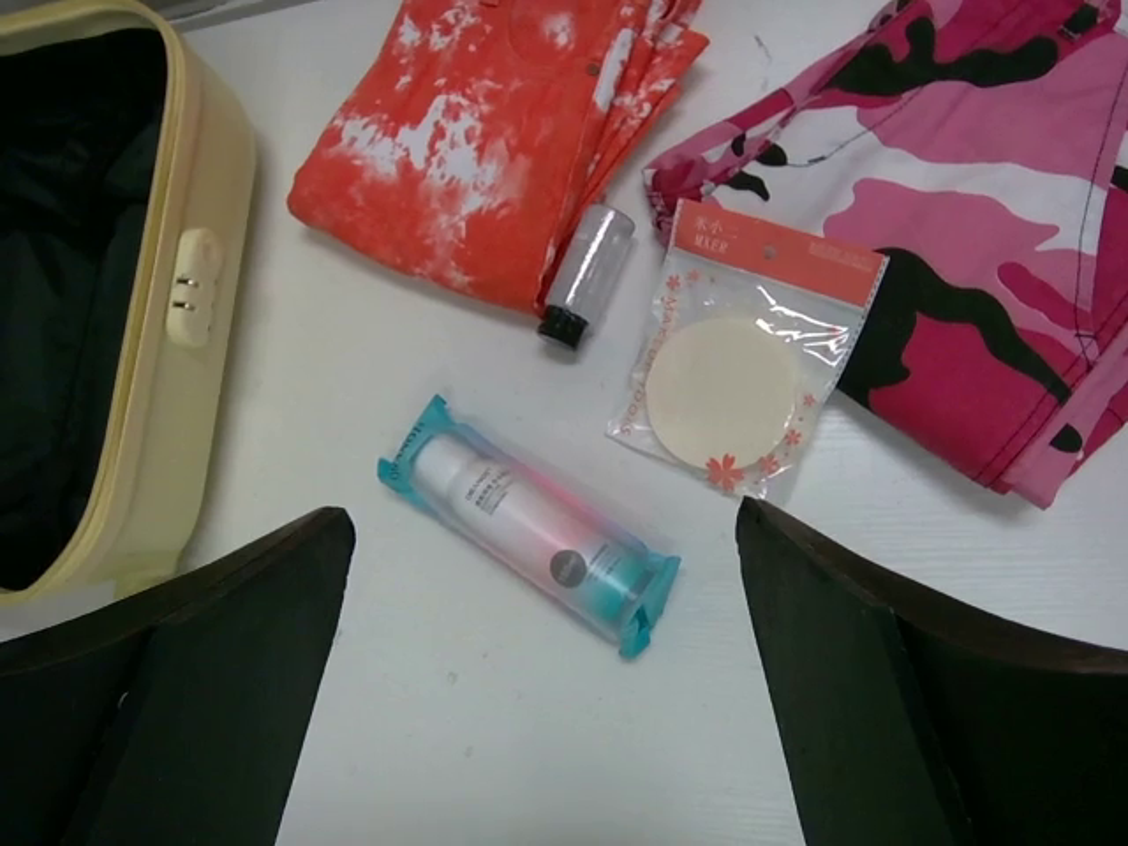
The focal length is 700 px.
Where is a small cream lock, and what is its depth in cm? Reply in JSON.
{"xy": [191, 282], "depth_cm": 45.2}
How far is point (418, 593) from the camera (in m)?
0.463
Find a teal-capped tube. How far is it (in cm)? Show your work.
Location: (503, 503)
Edge pixels: (409, 433), (660, 615)
Size in the image = sqrt((660 - 409)**2 + (615 - 433)**2) = 310 px
Actual size ~ 19.0 cm
Depth = focal length * actual size / size in the image = 700 * 19.0 / 310 = 42.9 cm
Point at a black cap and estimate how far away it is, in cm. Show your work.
Location: (563, 328)
Edge pixels: (544, 318), (583, 334)
Size in the image = sqrt((583 - 544)**2 + (334 - 318)**2) = 42 px
Actual size ~ 2.6 cm
Depth = focal length * actual size / size in the image = 700 * 2.6 / 42 = 43.3 cm
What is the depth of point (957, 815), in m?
0.068
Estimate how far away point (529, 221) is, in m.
0.444
